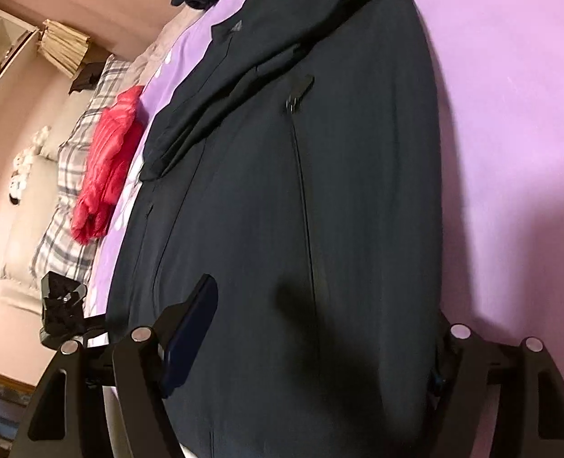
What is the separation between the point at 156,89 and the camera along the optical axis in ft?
2.38

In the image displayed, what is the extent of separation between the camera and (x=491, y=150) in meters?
0.09

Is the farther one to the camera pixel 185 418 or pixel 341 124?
pixel 185 418

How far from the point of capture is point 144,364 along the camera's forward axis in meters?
0.07

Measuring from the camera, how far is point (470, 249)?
0.09 meters

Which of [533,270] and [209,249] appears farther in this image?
[209,249]

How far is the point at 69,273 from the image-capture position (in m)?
0.88

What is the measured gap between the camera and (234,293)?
170 millimetres

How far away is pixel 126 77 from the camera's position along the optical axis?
106.6 centimetres

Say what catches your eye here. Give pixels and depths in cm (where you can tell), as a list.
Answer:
- red garment (110,155): 74.1 cm
- plaid pillow (52,227)

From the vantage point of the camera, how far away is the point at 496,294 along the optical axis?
0.08 metres

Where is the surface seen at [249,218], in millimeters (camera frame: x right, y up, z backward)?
(-21, 7, -182)

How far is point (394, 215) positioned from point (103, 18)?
1.90 meters

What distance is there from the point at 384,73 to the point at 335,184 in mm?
72

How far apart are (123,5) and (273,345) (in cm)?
177.0

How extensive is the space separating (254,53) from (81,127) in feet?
4.17

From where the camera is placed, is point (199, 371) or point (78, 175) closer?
point (199, 371)

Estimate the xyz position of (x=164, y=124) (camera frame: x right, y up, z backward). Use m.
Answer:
(-0.245, 0.209, -0.508)
